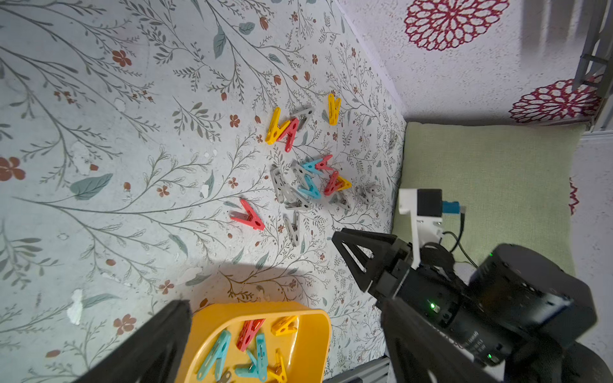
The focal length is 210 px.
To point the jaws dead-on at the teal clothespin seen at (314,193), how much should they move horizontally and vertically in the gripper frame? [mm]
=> right by 41 millimeters; down by 98 millimeters
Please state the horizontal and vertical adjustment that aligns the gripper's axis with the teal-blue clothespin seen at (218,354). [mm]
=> left by 93 millimeters; down by 210 millimeters
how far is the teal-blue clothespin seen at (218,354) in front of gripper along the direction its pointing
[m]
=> ~0.092 meters
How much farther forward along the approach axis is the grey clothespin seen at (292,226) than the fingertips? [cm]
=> ~24.1 centimeters
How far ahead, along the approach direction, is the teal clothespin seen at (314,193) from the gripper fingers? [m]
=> ~0.291 meters
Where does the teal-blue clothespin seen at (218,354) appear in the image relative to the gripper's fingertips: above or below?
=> below
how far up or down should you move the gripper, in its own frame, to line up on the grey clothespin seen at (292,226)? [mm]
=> down by 132 millimeters
